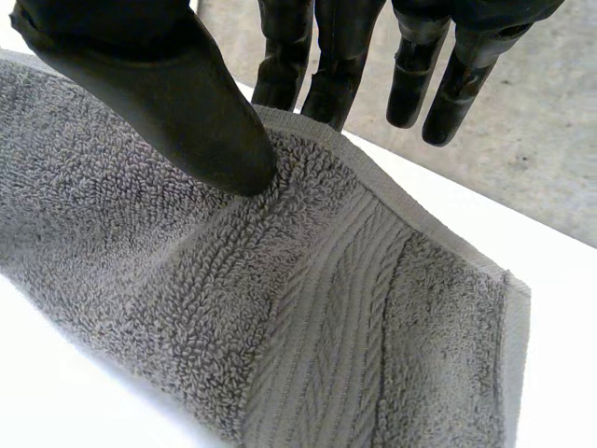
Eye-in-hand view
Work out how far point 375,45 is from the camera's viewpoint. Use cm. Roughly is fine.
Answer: 65 cm.
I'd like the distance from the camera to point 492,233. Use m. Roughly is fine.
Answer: 0.50 m.
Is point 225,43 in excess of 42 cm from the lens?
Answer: Yes.
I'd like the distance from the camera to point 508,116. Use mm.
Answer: 554 mm.
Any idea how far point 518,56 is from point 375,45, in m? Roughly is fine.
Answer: 0.23 m.
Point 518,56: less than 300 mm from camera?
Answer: No.
